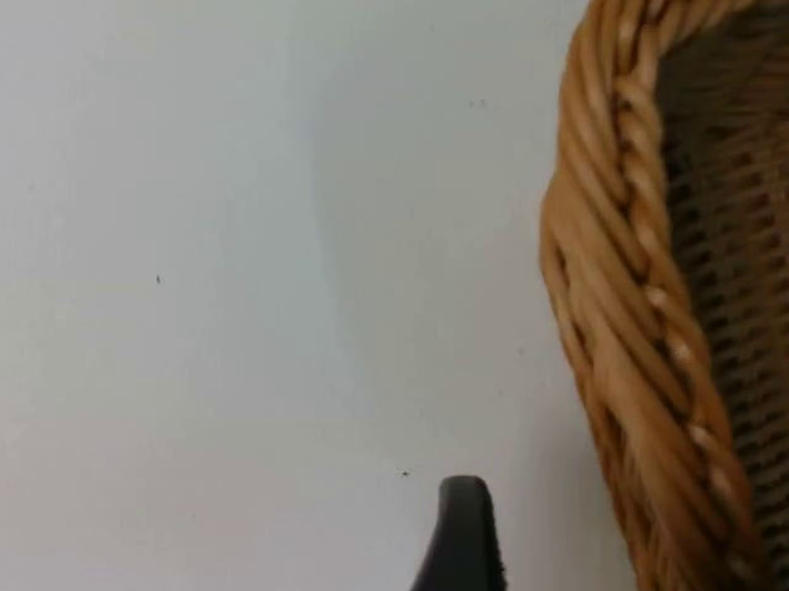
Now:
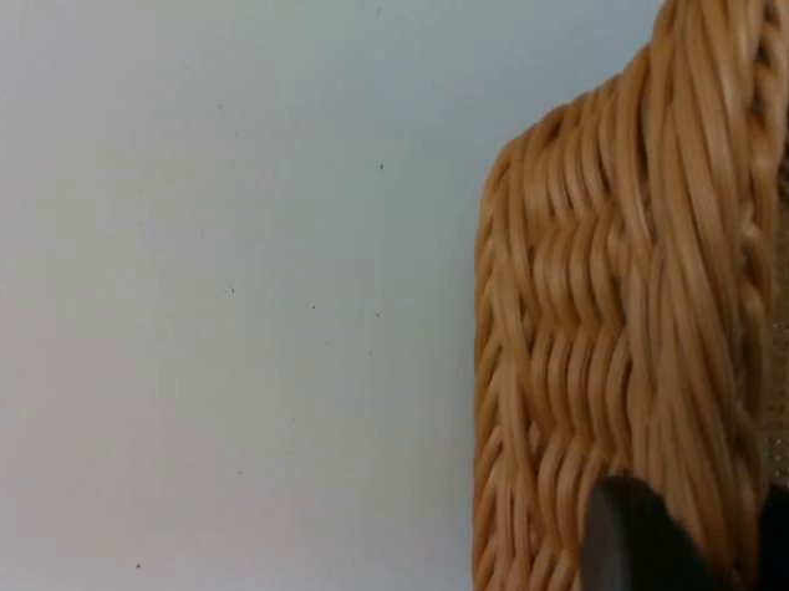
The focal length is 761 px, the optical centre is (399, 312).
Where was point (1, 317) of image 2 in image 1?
[185, 158]
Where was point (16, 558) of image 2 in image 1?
[247, 466]
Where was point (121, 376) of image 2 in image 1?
[346, 225]
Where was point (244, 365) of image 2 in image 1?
[510, 198]
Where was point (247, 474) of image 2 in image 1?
[530, 350]
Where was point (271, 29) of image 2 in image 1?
out of view
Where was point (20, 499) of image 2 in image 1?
[242, 392]
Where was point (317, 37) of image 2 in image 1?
out of view
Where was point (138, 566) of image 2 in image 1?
[401, 474]
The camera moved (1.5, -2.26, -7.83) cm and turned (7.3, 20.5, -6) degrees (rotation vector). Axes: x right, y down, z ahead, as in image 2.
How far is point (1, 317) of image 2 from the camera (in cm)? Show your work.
Match in image 1: (185, 158)
Lens distortion: small
Without the rotation = (185, 158) rotated by (-7.3, -20.5, 6) degrees = (-132, 198)
Parallax in x = -132 - 1 = -133 px
Pixels from centre = -132 - 399 = -531 px
Depth = (focal length × move right - pixels from centre × move ahead) / parallax = (761 × 1.5 - (-531) × (-7.83)) / (-133) = (1141.5 - 4157.73) / (-133) = -3016.23 / (-133) = 22.7 cm
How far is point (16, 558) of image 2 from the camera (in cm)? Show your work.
Match in image 1: (247, 466)
Lens distortion: small
Without the rotation = (247, 466) rotated by (-7.3, -20.5, 6) degrees = (-111, 569)
Parallax in x = -111 - 16 = -127 px
Pixels from centre = -111 - 399 = -510 px
Depth = (focal length × move right - pixels from centre × move ahead) / parallax = (761 × 1.5 - (-510) × (-7.83)) / (-127) = (1141.5 - 3993.3) / (-127) = -2851.8 / (-127) = 22.5 cm
